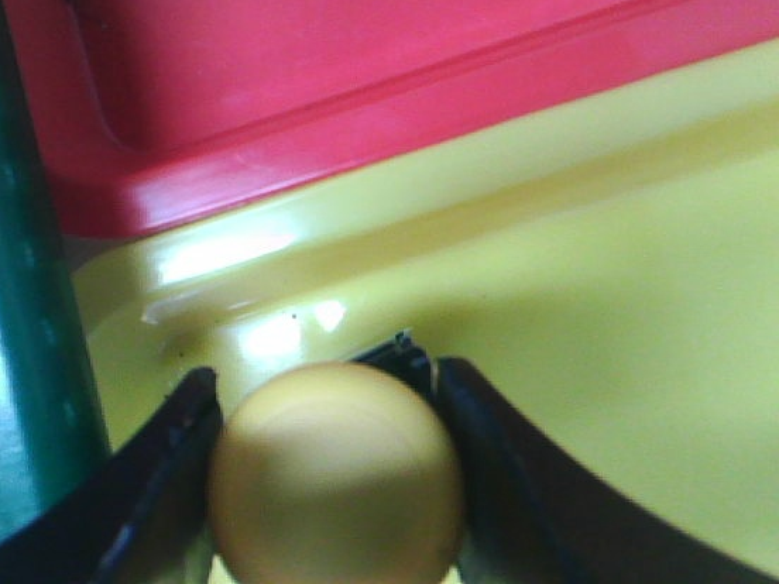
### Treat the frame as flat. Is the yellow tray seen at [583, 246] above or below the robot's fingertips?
above

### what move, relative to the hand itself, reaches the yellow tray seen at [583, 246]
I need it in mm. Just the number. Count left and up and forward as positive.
(-65, 3, 72)

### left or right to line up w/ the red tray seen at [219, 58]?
left

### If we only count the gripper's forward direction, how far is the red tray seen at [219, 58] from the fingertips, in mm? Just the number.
100

